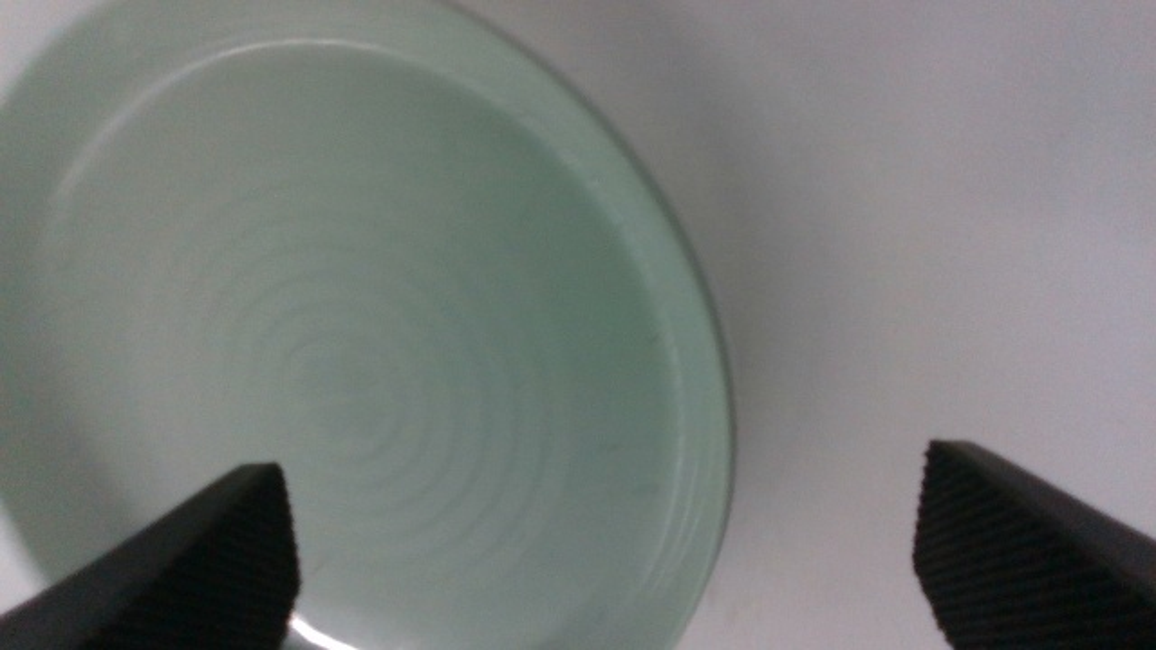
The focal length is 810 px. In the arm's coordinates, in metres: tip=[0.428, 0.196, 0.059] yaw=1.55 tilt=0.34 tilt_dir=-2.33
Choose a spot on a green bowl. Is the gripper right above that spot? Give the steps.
Green bowl: at (351, 280)
Where the gripper would land: (676, 443)
Offset right in the image ≈ -0.075 m
Offset up in the image ≈ 0.034 m
Image right, in the arm's axes = (cos(yaw), sin(yaw)) = (cos(1.55), sin(1.55)) = (0.021, 1.000)
Image up, in the arm's axes = (-sin(yaw), cos(yaw)) = (-1.000, 0.021)
Move = offset right · image right + offset up · image up = -0.075 · (0.021, 1.000) + 0.034 · (-1.000, 0.021) = (-0.036, -0.074) m
Goal = tip + move = (0.428, 0.196) + (-0.036, -0.074) = (0.392, 0.122) m
Distance to move = √((-0.036)² + (-0.074)²) = 0.082 m
Lined up (within 0.02 m)? 0.082 ≥ 0.02, so no
